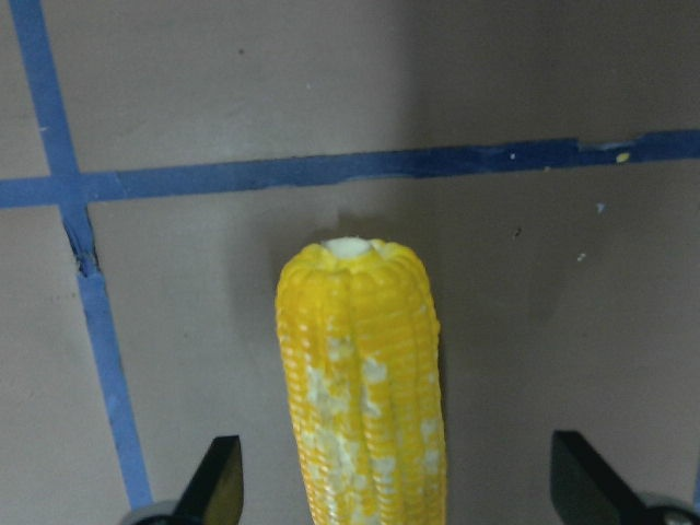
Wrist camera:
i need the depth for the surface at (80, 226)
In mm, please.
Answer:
179 mm.
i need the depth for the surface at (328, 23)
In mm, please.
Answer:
161 mm.
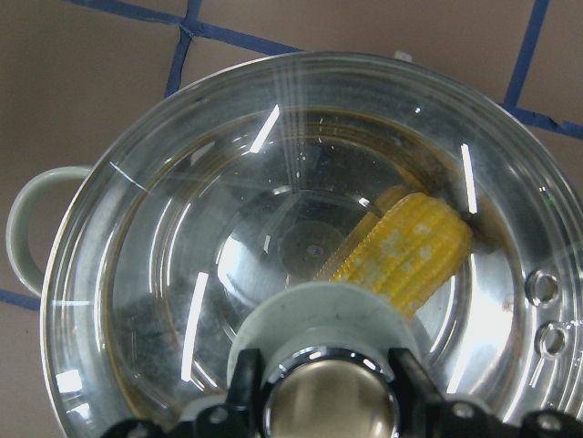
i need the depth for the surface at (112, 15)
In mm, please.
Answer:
310 mm.
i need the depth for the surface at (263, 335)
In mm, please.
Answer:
147 mm.
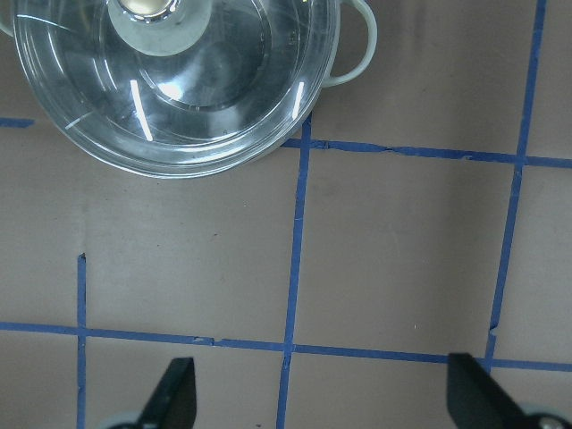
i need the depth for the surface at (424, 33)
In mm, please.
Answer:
436 mm.
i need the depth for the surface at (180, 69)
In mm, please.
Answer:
408 mm.
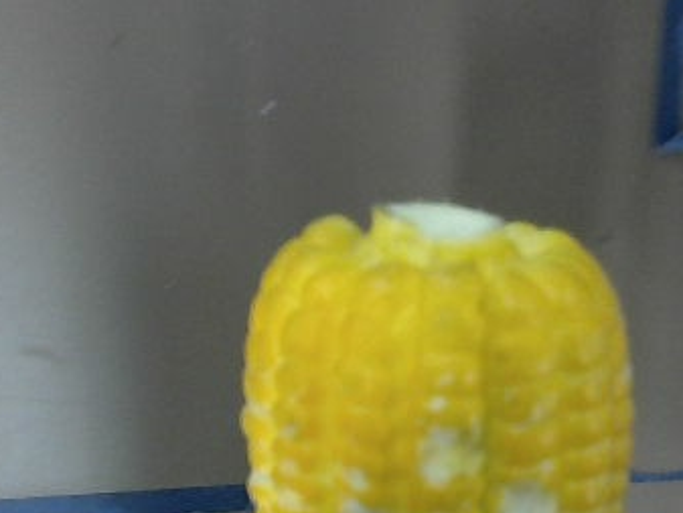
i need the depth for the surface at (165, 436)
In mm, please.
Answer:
316 mm.
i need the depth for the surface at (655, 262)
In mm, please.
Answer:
316 mm.
